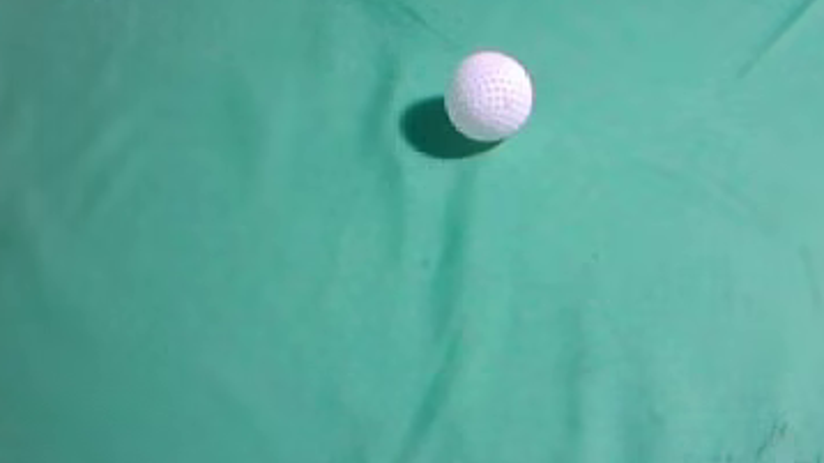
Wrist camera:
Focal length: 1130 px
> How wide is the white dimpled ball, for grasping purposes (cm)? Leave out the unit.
3.8
